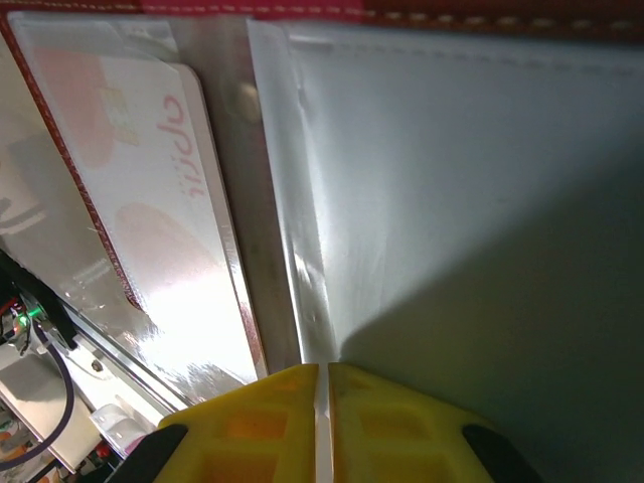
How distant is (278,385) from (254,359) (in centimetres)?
3.4

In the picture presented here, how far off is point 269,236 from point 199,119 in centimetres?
2.5

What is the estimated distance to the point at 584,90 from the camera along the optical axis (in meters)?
0.037

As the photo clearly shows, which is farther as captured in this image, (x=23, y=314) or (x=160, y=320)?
(x=23, y=314)

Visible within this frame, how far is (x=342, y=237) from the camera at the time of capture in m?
0.065

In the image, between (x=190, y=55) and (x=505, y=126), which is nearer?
(x=505, y=126)

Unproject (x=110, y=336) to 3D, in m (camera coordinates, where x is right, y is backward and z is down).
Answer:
(-0.131, -0.245, 0.059)

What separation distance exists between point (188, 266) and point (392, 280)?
59 mm

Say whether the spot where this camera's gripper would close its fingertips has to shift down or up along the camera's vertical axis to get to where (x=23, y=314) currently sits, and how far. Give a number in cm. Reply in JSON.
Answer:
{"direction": "down", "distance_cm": 3.2}

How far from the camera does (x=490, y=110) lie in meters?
0.042

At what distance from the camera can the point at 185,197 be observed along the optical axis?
0.274 ft

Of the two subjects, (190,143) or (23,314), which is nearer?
(190,143)

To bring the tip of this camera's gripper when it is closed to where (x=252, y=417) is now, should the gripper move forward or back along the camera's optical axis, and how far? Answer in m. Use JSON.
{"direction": "back", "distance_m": 0.023}

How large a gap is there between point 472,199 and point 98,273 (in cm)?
18.1

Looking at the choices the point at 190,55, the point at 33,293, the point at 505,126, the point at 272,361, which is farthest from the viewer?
the point at 33,293

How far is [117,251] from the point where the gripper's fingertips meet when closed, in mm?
80

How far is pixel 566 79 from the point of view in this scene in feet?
0.121

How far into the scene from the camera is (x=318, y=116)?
55mm

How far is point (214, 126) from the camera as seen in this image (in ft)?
0.226

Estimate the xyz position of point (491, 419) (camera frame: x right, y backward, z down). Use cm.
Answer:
(2.9, -6.6, 3.0)

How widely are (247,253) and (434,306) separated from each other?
42mm

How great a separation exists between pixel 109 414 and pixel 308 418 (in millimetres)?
371

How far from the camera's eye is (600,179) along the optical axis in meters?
0.039

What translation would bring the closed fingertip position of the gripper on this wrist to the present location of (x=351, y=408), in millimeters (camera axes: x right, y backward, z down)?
(4, 25, -5)

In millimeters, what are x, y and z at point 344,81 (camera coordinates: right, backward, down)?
(3, -50, -20)

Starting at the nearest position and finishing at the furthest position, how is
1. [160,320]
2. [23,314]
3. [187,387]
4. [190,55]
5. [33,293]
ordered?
[190,55] → [160,320] → [187,387] → [33,293] → [23,314]

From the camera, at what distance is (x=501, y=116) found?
41 mm
